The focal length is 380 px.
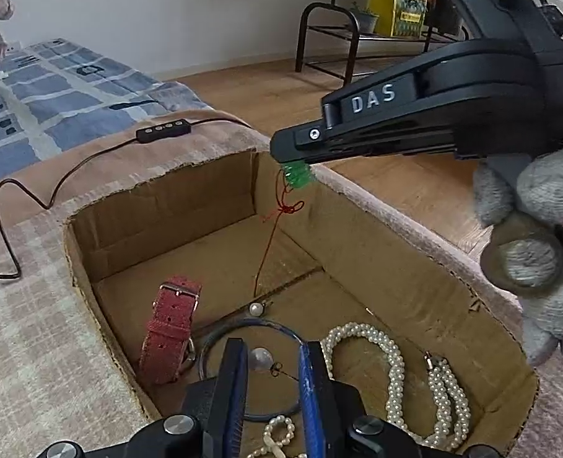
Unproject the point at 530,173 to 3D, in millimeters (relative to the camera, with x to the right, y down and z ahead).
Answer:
(84, -20, 108)

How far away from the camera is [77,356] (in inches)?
8.31

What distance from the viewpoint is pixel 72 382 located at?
19.6cm

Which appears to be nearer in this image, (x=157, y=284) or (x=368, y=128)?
(x=368, y=128)

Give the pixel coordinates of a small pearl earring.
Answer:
(259, 359)

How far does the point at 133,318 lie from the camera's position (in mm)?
234

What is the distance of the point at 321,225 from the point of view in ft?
0.924

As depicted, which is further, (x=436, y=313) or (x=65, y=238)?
(x=436, y=313)

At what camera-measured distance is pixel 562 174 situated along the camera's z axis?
9.6 cm

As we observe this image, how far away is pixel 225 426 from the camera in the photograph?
76 millimetres

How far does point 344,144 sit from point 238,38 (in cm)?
185.0

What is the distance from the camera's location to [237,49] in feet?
5.860

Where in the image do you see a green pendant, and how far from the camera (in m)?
(297, 174), 0.203 m

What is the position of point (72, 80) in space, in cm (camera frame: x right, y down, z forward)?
(-44.7, -32.8, 69.2)

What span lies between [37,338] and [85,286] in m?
0.079

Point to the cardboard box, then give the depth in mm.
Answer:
[399,248], 236 mm

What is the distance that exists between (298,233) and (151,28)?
1515 mm

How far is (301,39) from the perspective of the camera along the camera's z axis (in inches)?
68.71

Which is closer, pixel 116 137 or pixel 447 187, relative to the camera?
pixel 116 137

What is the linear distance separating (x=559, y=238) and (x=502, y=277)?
0.028m
